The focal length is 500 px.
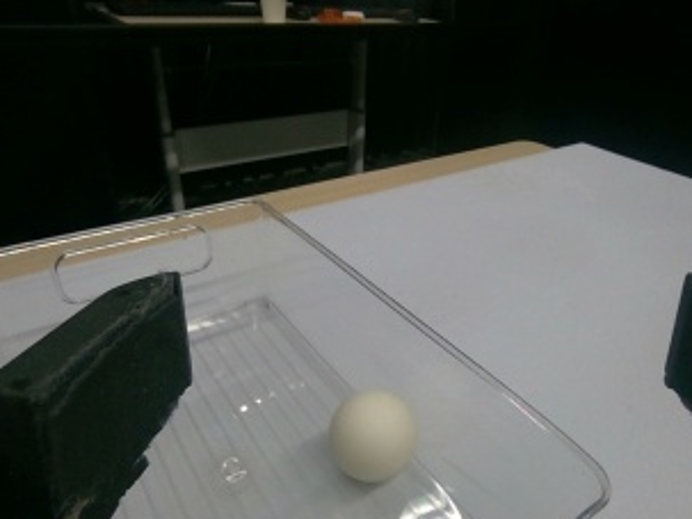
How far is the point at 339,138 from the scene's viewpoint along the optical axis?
6.828ft

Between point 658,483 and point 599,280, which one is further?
point 599,280

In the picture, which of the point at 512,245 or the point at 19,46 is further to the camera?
the point at 19,46

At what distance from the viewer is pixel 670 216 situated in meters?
0.51

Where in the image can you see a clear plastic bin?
[81, 259]

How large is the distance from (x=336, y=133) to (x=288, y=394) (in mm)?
1872

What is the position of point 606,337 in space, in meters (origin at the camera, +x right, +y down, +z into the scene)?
(0.184, 0.055, 0.335)

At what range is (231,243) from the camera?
14.95 inches

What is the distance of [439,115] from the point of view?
1.77 meters

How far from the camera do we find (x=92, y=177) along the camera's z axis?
4.539ft

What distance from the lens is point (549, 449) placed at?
16.9 cm

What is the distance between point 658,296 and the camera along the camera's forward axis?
1.249ft

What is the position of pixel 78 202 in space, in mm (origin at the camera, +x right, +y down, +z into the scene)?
(-727, -156, 1410)

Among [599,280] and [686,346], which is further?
[599,280]

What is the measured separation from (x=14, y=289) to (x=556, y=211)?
1.542 ft

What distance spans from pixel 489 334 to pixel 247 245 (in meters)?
0.18

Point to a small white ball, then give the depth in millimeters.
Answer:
[373,435], 215 millimeters

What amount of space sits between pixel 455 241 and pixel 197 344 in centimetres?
24.4

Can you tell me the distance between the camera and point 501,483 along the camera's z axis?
199 mm
